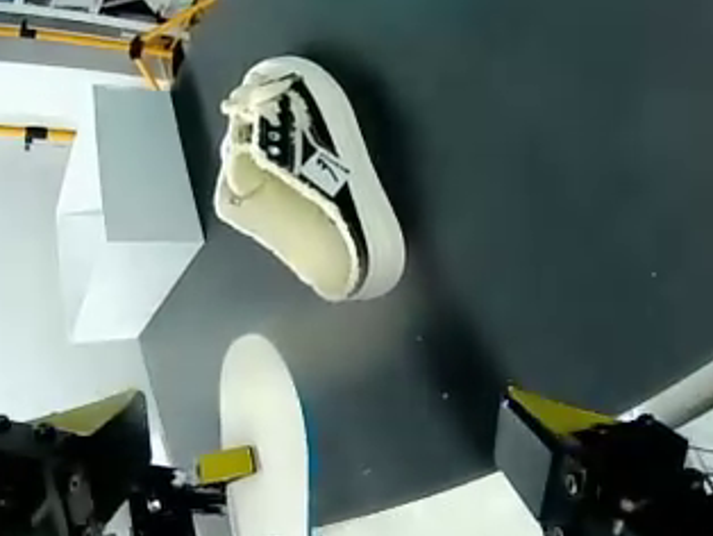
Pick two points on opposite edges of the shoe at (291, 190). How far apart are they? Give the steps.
Physical size ≈ 13.2 cm
Endpoints: (221, 219), (368, 159)
Size in the image = √((368 - 221)² + (219 - 159)²) = 159 px
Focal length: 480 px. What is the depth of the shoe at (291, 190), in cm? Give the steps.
Depth = focal length · physical size / size in the image = 480 · 13.2 / 159 = 39.8 cm
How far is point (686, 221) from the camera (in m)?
0.21
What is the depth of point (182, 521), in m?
0.33
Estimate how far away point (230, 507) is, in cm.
30.0
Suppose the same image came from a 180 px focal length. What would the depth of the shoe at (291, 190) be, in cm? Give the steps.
Depth = focal length · physical size / size in the image = 180 · 13.2 / 159 = 14.9 cm
